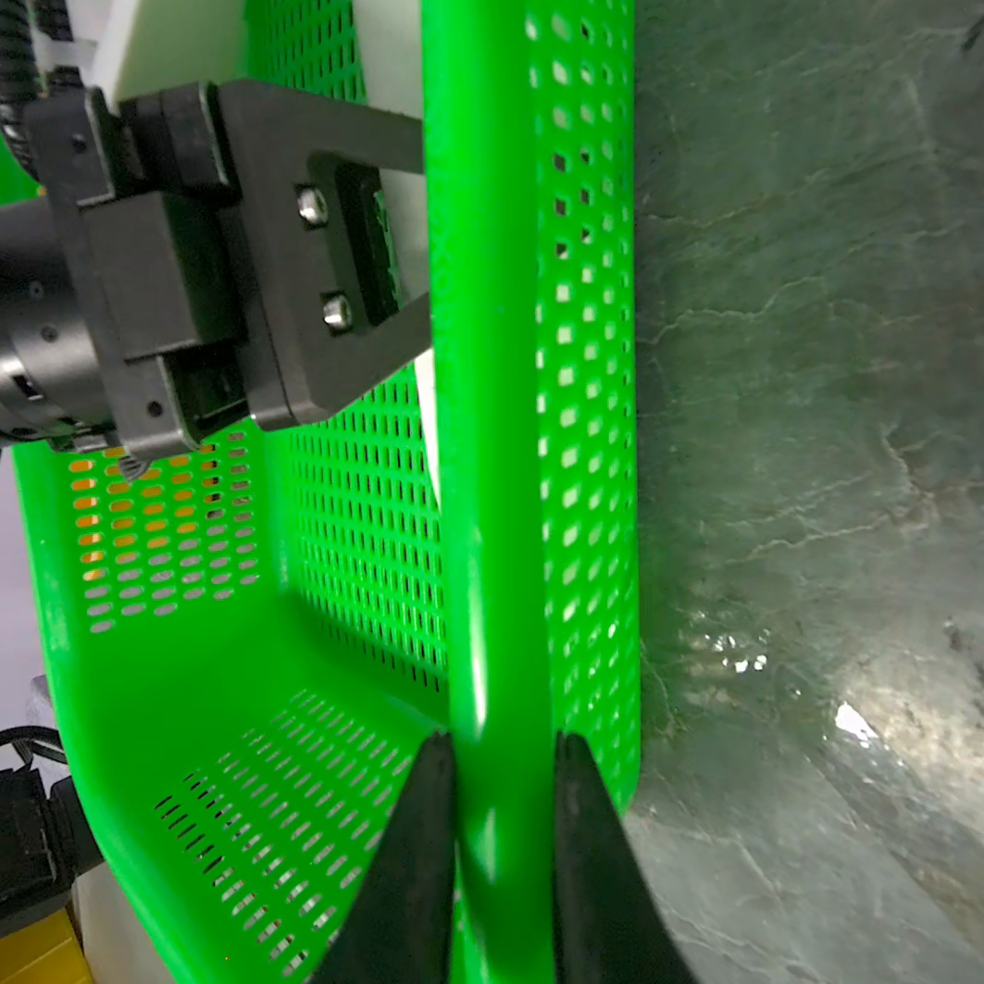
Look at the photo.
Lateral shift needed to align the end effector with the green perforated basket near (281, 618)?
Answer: 10.2 centimetres left.
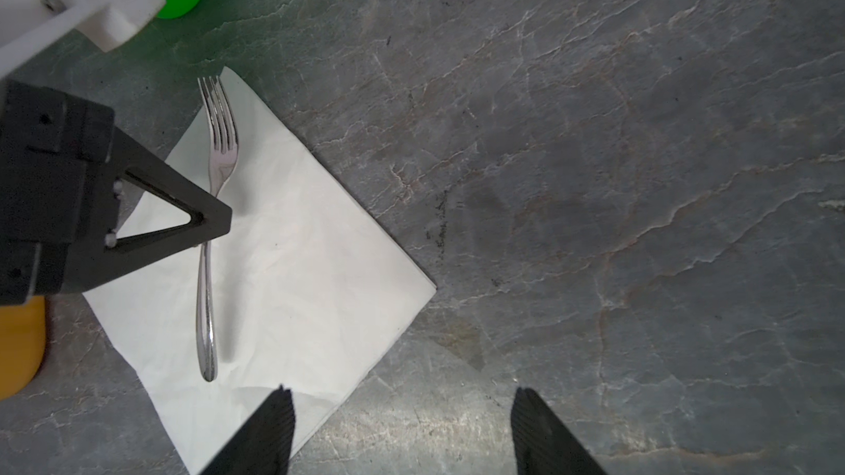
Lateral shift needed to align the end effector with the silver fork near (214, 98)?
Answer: 12.6 centimetres left.
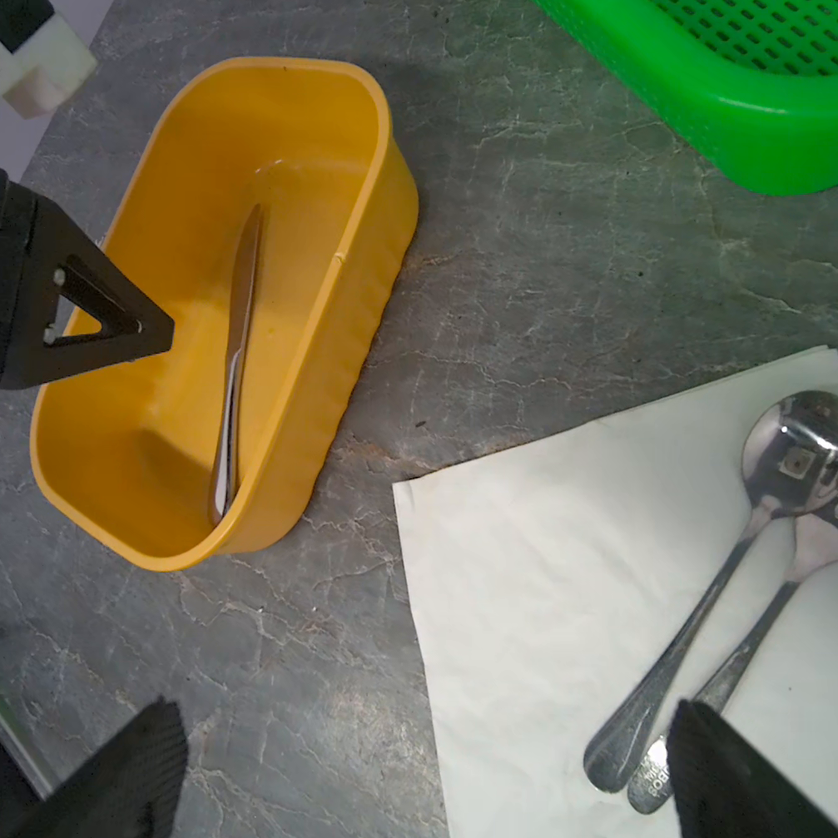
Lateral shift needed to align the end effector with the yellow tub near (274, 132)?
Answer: 8.7 centimetres left.
